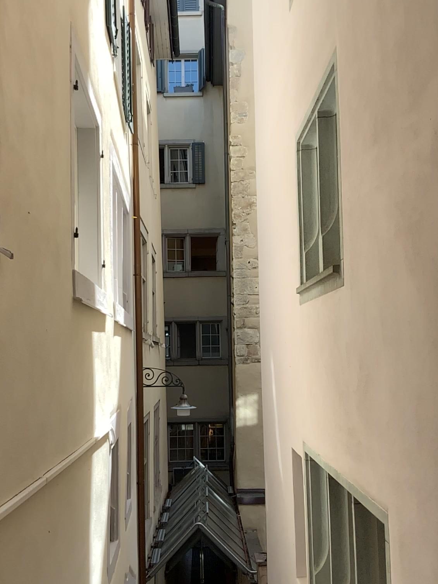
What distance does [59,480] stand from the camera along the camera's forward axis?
315cm

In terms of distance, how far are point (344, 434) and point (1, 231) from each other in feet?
7.79

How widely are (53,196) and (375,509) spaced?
7.35 ft

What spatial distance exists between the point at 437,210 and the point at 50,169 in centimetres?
181

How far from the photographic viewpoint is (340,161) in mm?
3709

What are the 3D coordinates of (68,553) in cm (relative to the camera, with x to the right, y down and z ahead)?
(-83, 144, 337)

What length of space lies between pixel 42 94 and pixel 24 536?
1963 millimetres

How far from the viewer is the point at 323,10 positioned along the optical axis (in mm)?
4074

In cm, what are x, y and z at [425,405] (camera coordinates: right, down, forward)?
(80, 44, 242)

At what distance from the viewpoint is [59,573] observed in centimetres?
313

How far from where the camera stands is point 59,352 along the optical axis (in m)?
3.23

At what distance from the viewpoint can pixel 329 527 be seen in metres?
4.03

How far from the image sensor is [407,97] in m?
2.53

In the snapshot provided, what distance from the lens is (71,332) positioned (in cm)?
363

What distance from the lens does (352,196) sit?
345cm

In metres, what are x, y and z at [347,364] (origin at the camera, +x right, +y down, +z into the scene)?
(0.75, 0.43, 3.65)

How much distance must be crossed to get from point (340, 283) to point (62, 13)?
2.24 metres

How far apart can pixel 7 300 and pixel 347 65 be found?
7.41ft
